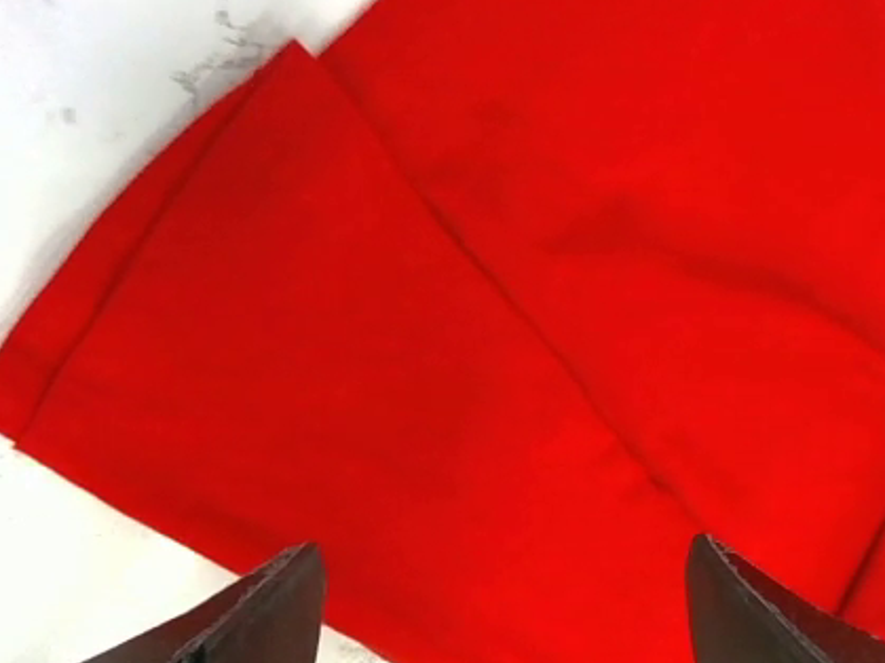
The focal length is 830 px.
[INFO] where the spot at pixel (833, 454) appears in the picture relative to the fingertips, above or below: Above.
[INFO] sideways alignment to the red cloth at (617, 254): Right by 4.0 cm.
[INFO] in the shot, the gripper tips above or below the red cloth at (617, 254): Below.
